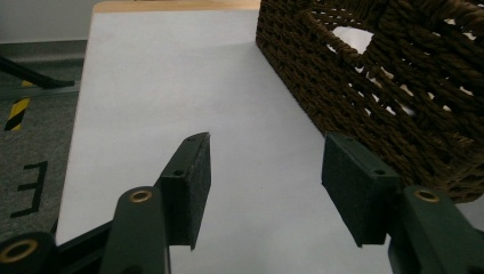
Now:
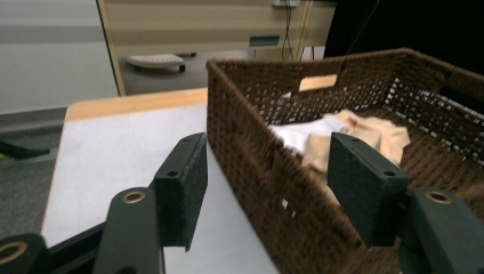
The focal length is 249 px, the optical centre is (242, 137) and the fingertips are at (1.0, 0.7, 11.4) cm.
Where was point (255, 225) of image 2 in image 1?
[323, 125]
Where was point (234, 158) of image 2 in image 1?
[301, 44]
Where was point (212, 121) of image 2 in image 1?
[269, 11]
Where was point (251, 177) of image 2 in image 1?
[329, 58]
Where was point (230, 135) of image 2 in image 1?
[297, 14]
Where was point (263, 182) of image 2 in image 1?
[351, 55]
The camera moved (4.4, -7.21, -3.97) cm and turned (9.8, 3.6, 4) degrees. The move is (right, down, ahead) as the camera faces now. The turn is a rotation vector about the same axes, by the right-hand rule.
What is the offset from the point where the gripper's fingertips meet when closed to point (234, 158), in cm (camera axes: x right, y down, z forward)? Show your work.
In image 1: (301, 44)
Lens distortion: small
Without the rotation = (301, 44) rotated by (-9.8, -3.6, -4) degrees = (278, 88)
Parallax in y = 88 - 158 = -70 px
Pixels from centre = 88 - 137 = -49 px
Depth = (focal length * move down - pixels from centre * move ahead) / parallax = (249 * (-7.21) - (-49) * (-3.97)) / (-70) = (-1795.29 - 194.53) / (-70) = -1989.82 / (-70) = 28.4 cm
Right of the camera = (x - centre x) * depth / focal length = (234 - 242) * 28.4 / 249 = -0.9 cm
Down from the camera = (y - centre y) * depth / focal length = (158 - 137) * 28.4 / 249 = 2.4 cm
From the fingertips = (right, down, depth) - fingertips = (-0.9, 2.4, 28.4) - (1.0, 0.7, 11.4) = (-1.9, 1.7, 17.0) cm
Would closing now pinch that exact spot? no
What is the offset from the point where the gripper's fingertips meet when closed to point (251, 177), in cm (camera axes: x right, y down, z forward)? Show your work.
In image 1: (329, 58)
Lens distortion: small
Without the rotation = (329, 58) rotated by (-9.8, -3.6, -4) degrees = (305, 99)
Parallax in y = 99 - 177 = -78 px
Pixels from centre = 99 - 137 = -38 px
Depth = (focal length * move down - pixels from centre * move ahead) / parallax = (249 * (-7.21) - (-38) * (-3.97)) / (-78) = (-1795.29 - 150.86) / (-78) = -1946.15 / (-78) = 25.0 cm
Right of the camera = (x - centre x) * depth / focal length = (251 - 242) * 25.0 / 249 = 0.9 cm
Down from the camera = (y - centre y) * depth / focal length = (177 - 137) * 25.0 / 249 = 4.0 cm
From the fingertips = (right, down, depth) - fingertips = (0.9, 4.0, 25.0) - (1.0, 0.7, 11.4) = (-0.1, 3.3, 13.6) cm
Would closing now pinch that exact spot? no
